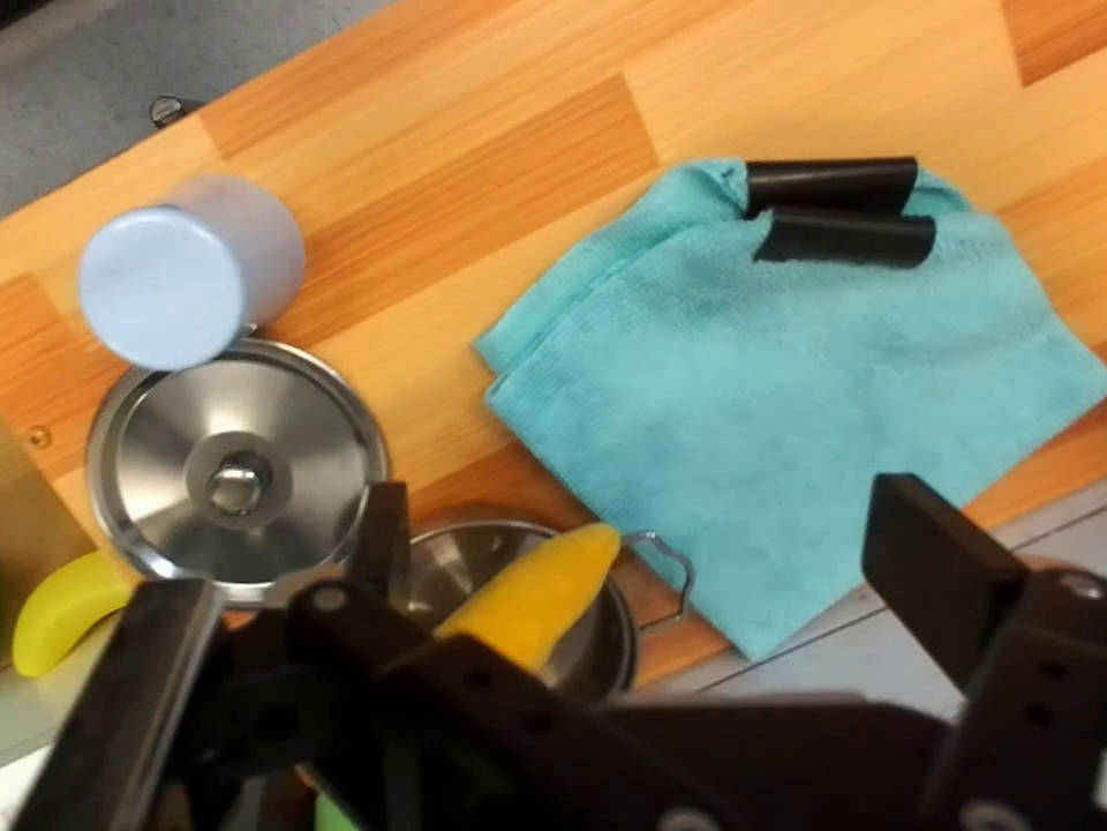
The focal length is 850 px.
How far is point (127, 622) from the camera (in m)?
0.107
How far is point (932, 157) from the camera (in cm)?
26.4
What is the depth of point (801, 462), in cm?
28.5
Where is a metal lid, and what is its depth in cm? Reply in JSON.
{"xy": [238, 463], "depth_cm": 28.0}
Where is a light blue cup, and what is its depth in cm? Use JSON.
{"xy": [177, 277], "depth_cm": 19.7}
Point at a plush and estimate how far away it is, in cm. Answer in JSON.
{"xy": [557, 578], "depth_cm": 26.2}
